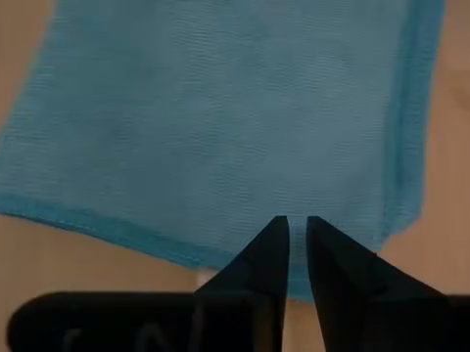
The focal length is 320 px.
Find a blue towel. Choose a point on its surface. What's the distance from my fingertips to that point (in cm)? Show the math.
Where the fingertips would meet: pixel (303, 234), depth ~ 11.0 cm
Blue towel: pixel (217, 113), depth ~ 13.0 cm
Ahead = object depth - fingertip depth = 13.0 - 11.0 = 2.0 cm
Right of the fingertips ~ -3.3 cm
Down from the fingertips ~ -4.6 cm
Straight-line distance = sqrt(ahead**2 + right**2 + down**2) = sqrt(2.0**2 + (-3.3)**2 + (-4.6)**2) = 6.0 cm
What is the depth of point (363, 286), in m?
0.061
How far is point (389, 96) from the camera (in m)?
0.143
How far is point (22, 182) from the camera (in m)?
0.112
